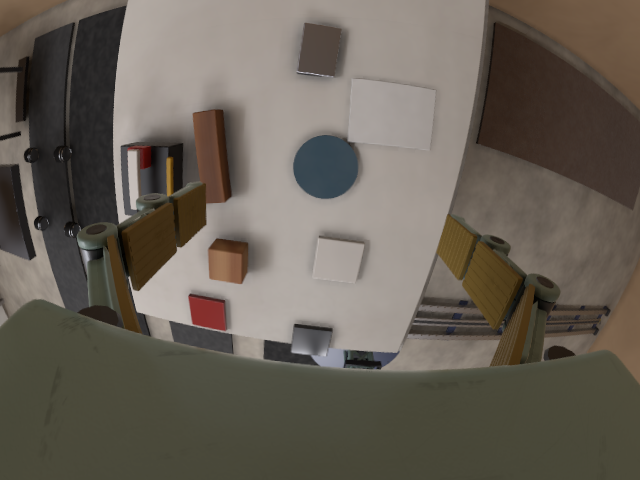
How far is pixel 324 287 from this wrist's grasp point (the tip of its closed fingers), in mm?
287

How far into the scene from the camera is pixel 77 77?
990mm

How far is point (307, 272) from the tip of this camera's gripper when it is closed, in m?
0.269

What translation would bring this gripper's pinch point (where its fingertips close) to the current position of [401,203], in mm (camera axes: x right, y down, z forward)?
(117, -38, 208)

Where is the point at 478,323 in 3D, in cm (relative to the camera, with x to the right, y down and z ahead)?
(103.2, 54.4, 160.0)

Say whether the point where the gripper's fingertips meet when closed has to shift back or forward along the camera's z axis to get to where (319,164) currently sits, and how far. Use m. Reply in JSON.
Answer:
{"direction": "forward", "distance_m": 0.181}

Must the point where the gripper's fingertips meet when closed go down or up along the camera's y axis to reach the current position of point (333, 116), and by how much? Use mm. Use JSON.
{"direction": "up", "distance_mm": 151}

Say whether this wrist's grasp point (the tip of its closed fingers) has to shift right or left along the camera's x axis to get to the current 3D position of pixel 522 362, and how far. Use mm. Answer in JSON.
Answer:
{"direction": "right", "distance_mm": 56}

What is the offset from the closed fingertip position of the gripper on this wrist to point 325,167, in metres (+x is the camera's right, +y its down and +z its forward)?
(0.003, -0.084, 0.182)

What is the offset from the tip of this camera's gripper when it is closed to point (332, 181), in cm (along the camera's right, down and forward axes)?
(1.3, -6.6, 19.0)

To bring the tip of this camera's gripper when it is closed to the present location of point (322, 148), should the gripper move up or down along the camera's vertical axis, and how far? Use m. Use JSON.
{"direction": "up", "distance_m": 0.108}

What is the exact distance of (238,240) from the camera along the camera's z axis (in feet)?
1.435

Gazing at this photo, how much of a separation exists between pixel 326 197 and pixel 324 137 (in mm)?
85

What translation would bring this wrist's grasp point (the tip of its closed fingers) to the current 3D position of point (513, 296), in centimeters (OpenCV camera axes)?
(9.1, 4.4, -8.3)

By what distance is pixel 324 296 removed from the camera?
47.8 centimetres

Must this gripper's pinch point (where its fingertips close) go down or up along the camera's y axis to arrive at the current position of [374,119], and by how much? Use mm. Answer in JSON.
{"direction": "up", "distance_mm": 147}

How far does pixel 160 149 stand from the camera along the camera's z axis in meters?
0.334

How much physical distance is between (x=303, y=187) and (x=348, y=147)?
8.4 cm

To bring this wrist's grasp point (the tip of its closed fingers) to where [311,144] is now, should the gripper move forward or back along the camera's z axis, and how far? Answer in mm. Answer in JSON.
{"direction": "forward", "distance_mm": 170}

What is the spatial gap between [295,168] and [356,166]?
84 mm
